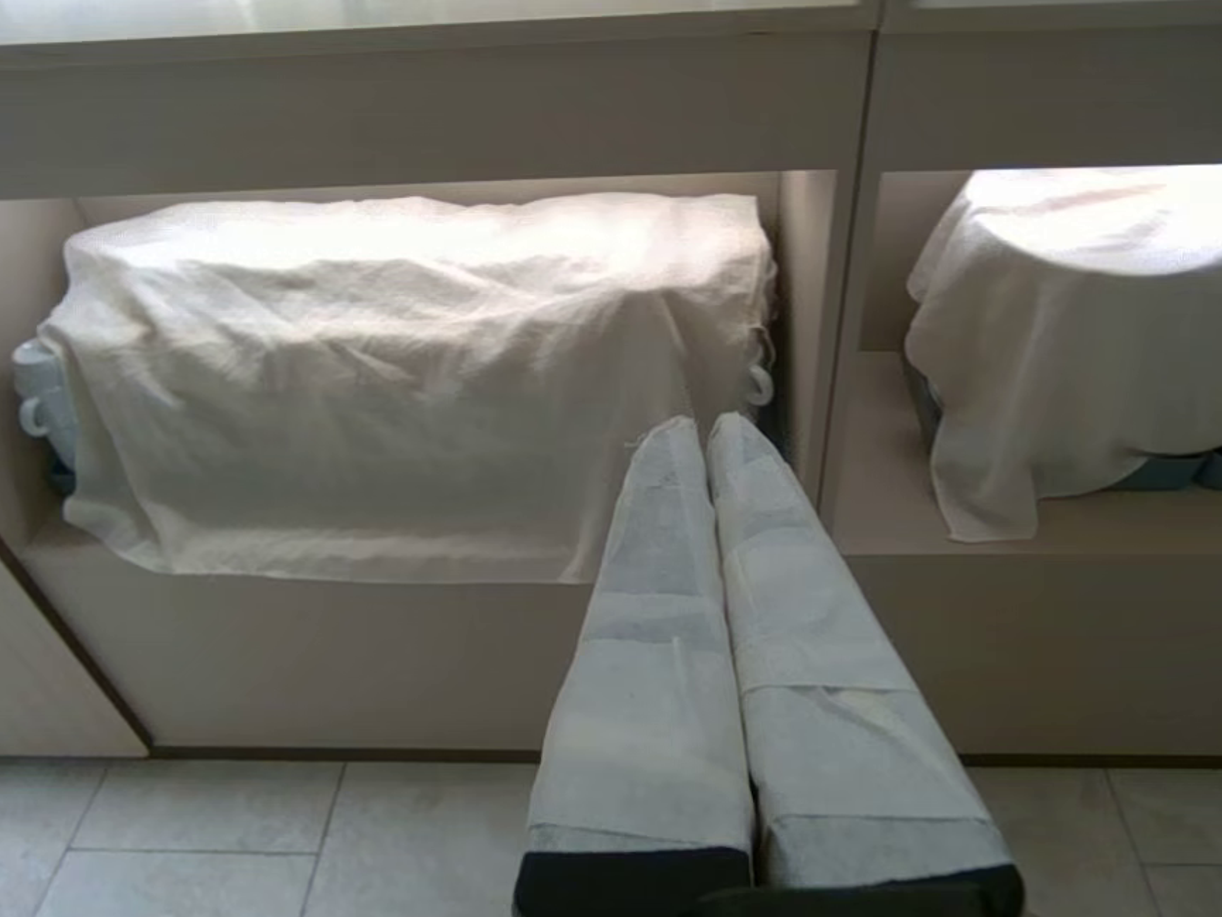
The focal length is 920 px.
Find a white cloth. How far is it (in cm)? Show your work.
Pixel: (376, 375)
Opposite edges: (74, 398), (749, 384)
Size in the image = √((749 − 74)² + (398 − 384)²) = 675 px
Real size ≈ 67.5 cm
Distance = focal length × real size ÷ size in the image = 920 × 67.5 ÷ 675 = 92.0 cm
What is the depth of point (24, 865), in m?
1.133
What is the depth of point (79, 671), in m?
1.063
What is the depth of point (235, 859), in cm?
112.3
